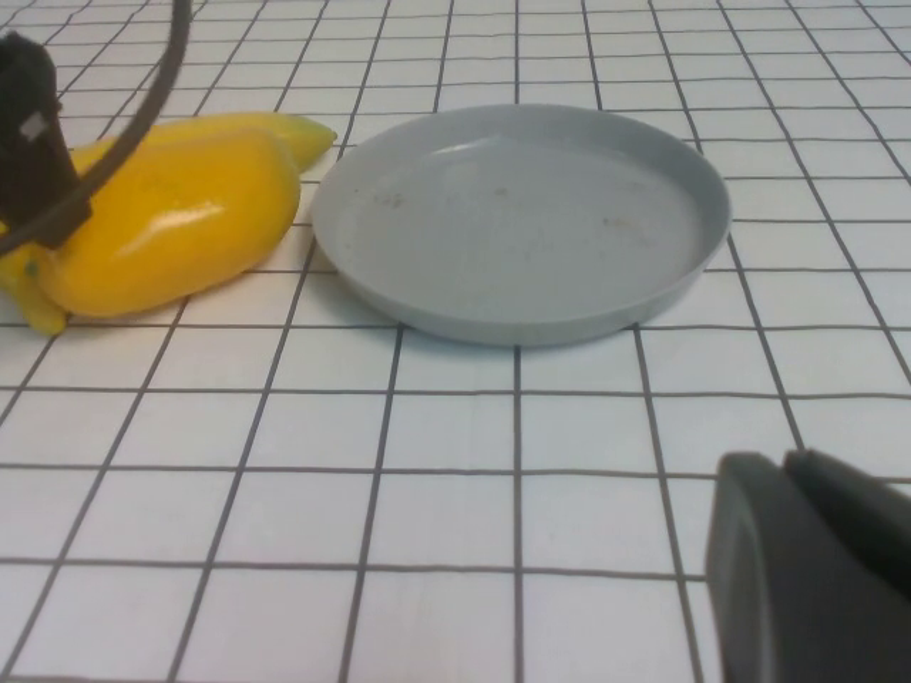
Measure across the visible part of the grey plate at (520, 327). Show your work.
Physical size ≈ 18.9 cm
Edge pixels: (312, 226), (729, 226)
Size in pixels = 729 − 312 = 417 px
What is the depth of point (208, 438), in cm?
32.3
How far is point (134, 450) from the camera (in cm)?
32.0
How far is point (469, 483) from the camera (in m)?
0.30
